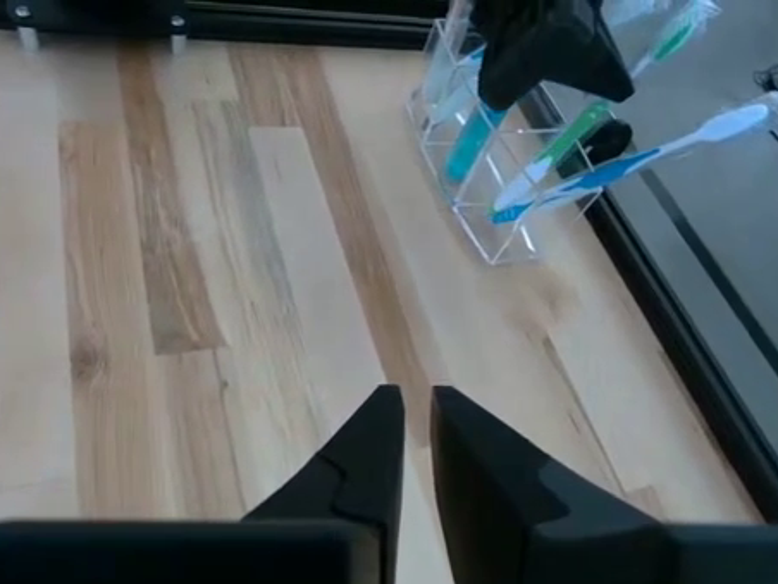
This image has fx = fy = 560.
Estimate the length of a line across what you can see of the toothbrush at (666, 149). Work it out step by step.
Physical span ≈ 18.6 cm
Edge pixels: (491, 218), (768, 109)
Apparent span = √((768 - 491)² + (218 - 109)²) = 298 px
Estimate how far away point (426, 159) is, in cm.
46.5
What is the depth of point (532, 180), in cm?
39.0
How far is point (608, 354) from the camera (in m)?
0.407
